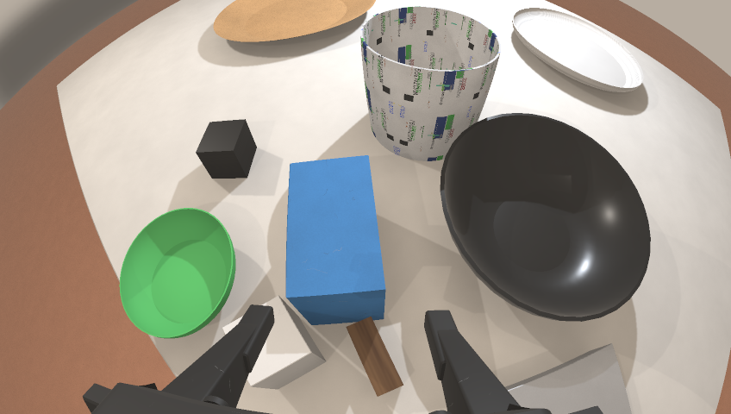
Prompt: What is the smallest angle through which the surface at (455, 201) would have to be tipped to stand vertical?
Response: Approximately 37°

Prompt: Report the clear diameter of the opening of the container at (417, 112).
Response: Approximately 0.11 m

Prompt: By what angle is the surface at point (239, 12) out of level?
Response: Approximately 26°

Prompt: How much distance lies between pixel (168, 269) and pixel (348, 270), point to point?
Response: Approximately 0.18 m

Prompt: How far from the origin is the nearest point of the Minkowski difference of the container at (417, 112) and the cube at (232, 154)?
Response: Approximately 0.12 m

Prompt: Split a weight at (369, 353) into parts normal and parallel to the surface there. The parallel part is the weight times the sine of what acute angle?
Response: Approximately 0°

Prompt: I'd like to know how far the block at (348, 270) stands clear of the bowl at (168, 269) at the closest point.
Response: Approximately 0.05 m

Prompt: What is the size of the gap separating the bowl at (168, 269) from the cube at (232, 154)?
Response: Approximately 0.05 m

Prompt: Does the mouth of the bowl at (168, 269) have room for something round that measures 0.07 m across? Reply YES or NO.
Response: YES

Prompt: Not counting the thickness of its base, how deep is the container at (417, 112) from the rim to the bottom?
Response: Approximately 0.10 m

